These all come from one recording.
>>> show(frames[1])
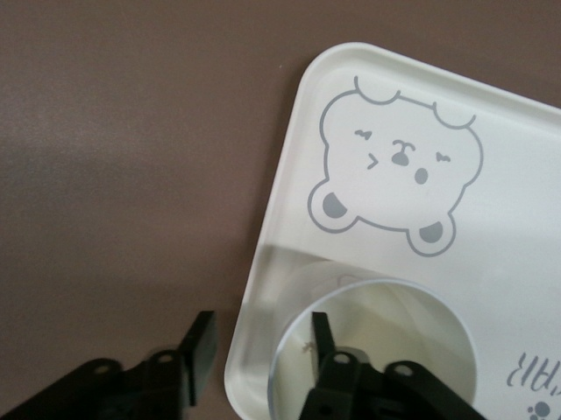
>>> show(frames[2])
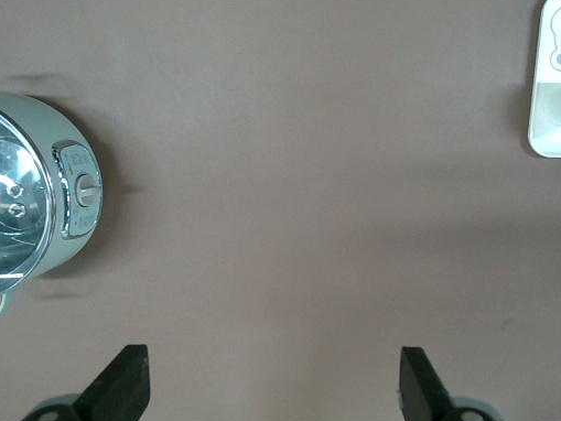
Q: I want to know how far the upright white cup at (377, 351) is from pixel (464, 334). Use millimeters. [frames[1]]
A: 56 millimeters
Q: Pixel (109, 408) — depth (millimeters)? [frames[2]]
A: 125 millimeters
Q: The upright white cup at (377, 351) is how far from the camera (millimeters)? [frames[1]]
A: 187 millimeters
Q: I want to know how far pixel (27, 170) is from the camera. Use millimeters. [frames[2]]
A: 548 millimeters
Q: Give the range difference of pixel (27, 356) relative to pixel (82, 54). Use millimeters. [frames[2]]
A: 92 millimeters
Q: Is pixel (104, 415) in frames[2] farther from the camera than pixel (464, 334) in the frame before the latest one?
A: no
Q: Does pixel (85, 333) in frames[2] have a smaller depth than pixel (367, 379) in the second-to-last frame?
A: no
